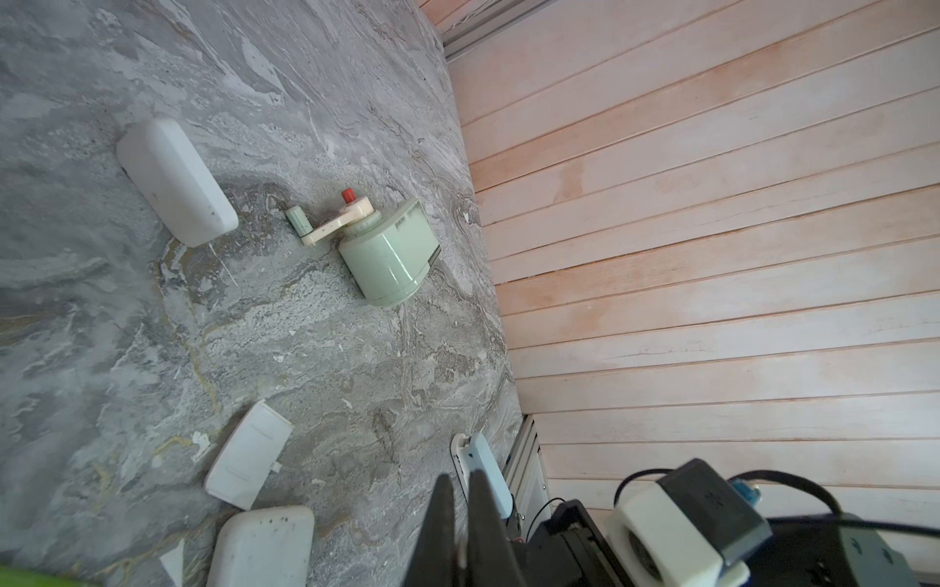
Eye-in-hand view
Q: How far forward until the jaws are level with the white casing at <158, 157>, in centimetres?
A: 10.5 cm
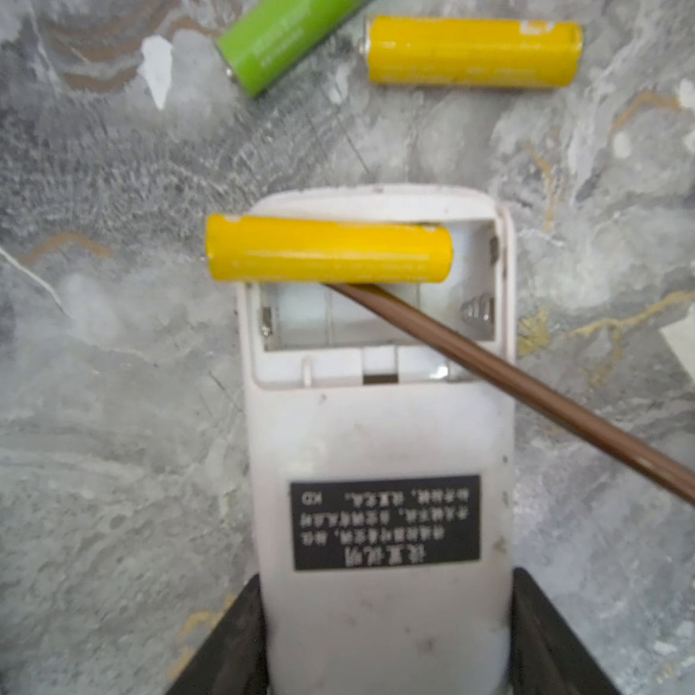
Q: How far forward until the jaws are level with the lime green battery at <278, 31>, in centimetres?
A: 3.6 cm
